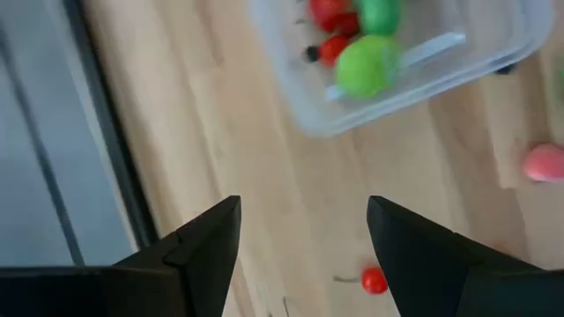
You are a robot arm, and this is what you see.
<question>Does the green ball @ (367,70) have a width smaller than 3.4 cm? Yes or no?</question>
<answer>No</answer>
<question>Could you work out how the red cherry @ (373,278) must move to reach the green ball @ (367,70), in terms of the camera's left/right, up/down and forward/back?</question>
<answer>Left by 2.7 cm, up by 18.4 cm, back by 7.0 cm</answer>
